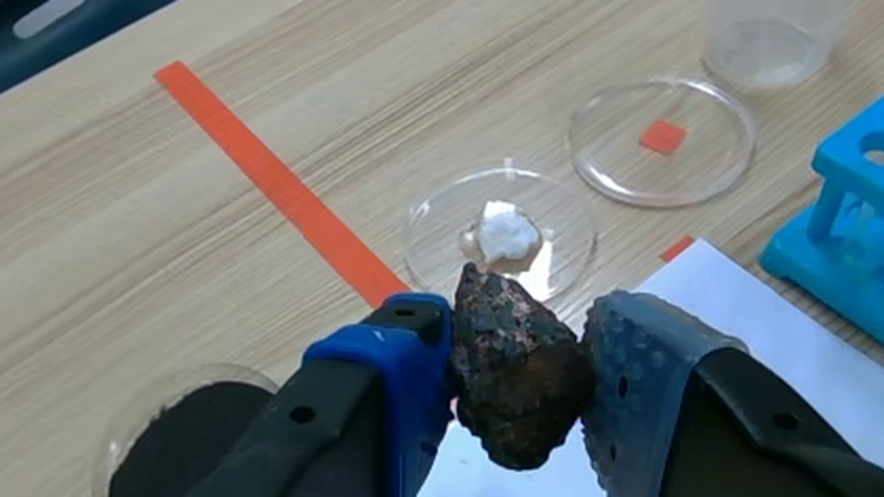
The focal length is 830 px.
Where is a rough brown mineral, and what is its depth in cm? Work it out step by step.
Pixel: (518, 365)
Edge pixels: (455, 325), (569, 428)
Size in pixels = √((569 − 455)² + (428 − 325)²) = 154 px
Physical size ≈ 2.6 cm
Depth = focal length × physical size / size in pixels = 830 × 2.6 / 154 = 14.0 cm
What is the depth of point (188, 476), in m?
0.346
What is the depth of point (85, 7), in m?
1.156
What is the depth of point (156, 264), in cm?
42.3
